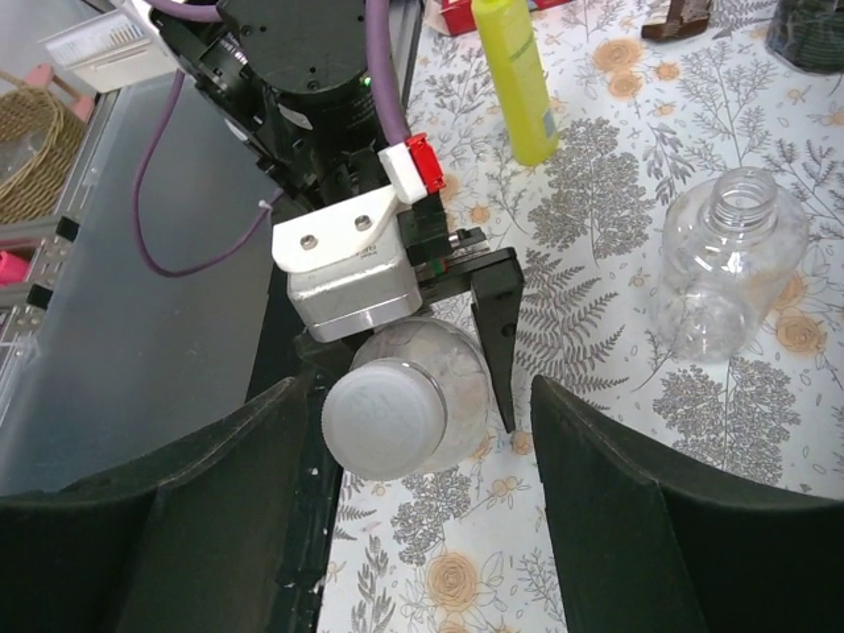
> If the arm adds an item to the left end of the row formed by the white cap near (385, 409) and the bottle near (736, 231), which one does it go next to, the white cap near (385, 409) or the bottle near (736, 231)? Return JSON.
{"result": "the white cap"}
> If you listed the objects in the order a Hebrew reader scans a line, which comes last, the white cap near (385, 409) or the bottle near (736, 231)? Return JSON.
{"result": "the white cap"}
